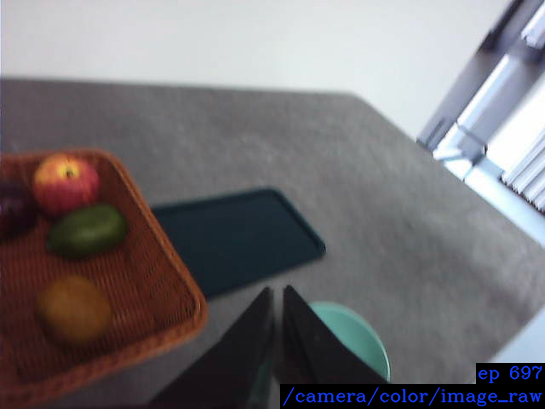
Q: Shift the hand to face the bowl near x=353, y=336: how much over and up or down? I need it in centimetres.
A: Right by 9.0 centimetres / down by 24.5 centimetres.
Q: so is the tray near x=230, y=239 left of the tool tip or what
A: Yes.
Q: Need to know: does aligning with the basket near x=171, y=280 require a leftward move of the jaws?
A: Yes.
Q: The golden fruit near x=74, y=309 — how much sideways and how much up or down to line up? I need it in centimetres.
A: Left by 18.5 centimetres / down by 14.0 centimetres.
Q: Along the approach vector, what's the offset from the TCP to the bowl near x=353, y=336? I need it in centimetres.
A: 28.3 centimetres.
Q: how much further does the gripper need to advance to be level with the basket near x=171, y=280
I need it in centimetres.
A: 25.3 centimetres.
